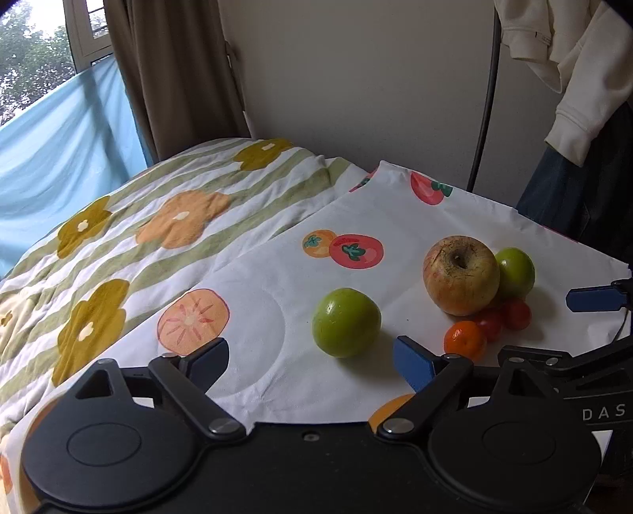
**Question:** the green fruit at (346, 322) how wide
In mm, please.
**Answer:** 53mm.

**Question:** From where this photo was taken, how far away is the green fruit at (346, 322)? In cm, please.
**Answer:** 21.7cm.

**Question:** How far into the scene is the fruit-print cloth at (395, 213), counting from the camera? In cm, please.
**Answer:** 37.5cm.

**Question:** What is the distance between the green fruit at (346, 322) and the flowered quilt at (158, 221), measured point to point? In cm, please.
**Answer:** 74.8cm.

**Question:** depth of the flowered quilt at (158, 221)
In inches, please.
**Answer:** 30.2in.

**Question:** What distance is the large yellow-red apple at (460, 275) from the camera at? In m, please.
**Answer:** 0.222m.

